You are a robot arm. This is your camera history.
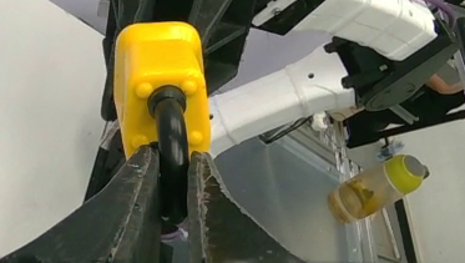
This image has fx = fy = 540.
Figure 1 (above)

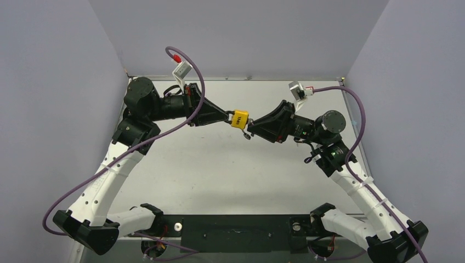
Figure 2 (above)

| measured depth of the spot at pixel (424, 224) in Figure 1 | 274.4 cm |
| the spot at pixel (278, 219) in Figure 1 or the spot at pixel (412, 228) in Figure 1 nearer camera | The spot at pixel (278, 219) in Figure 1 |
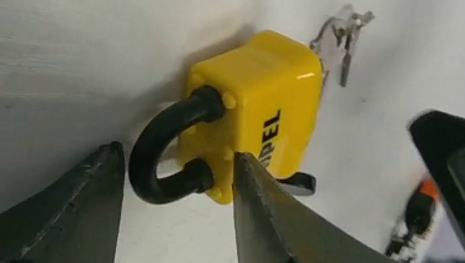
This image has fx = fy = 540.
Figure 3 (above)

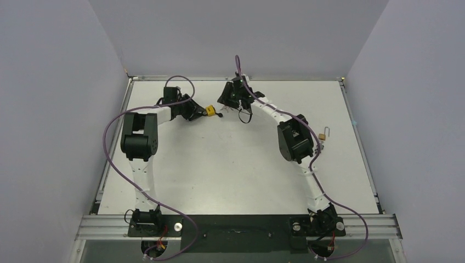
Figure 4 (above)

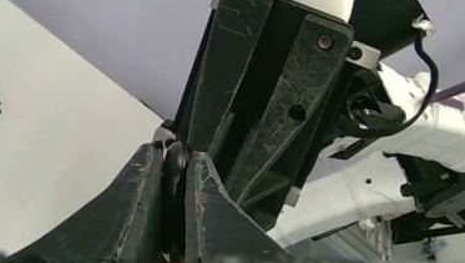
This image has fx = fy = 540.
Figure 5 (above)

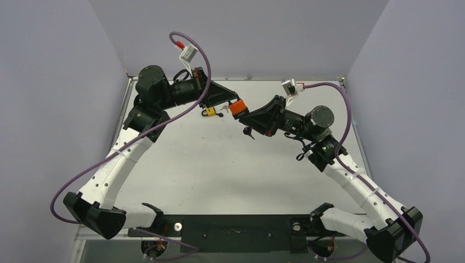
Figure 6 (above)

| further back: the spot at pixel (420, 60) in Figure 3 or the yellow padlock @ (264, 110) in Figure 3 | The spot at pixel (420, 60) in Figure 3 |
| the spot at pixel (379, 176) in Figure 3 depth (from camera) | 40.4 cm |
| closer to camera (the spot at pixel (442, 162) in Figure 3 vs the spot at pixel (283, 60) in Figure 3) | The spot at pixel (283, 60) in Figure 3 |
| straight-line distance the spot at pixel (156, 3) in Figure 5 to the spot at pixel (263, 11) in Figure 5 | 60.9 cm |
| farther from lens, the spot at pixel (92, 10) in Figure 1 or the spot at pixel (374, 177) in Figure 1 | The spot at pixel (374, 177) in Figure 1 |
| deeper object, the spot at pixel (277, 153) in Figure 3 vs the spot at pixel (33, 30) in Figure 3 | The spot at pixel (277, 153) in Figure 3 |
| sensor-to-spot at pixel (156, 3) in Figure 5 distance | 80.8 cm |
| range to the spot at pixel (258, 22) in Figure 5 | 23.0 cm |
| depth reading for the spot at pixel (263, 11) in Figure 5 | 23.1 cm |
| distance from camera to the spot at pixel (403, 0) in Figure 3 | 29.1 cm |
